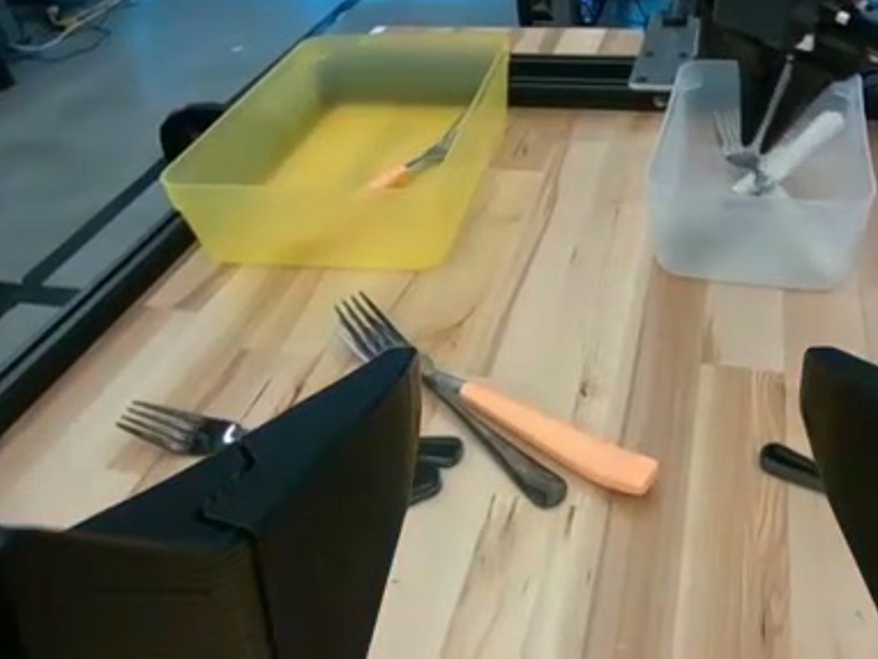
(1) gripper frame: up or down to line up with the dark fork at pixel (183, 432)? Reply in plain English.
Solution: To aim directly at the dark fork at pixel (183, 432), the end effector must shift, in its own frame, down.
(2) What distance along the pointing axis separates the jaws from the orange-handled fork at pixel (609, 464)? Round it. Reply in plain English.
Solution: The axial distance from the jaws to the orange-handled fork at pixel (609, 464) is 19cm.
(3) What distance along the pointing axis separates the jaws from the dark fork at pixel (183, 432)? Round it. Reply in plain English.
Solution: The axial distance from the jaws to the dark fork at pixel (183, 432) is 23cm.
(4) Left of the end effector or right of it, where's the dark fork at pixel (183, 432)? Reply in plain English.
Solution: To grasp the dark fork at pixel (183, 432), the jaws have to slide left.
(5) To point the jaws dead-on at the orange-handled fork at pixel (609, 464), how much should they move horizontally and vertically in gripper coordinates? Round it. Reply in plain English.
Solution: The alignment correction needed for the orange-handled fork at pixel (609, 464) in gripper coordinates is 2cm right and 15cm down.
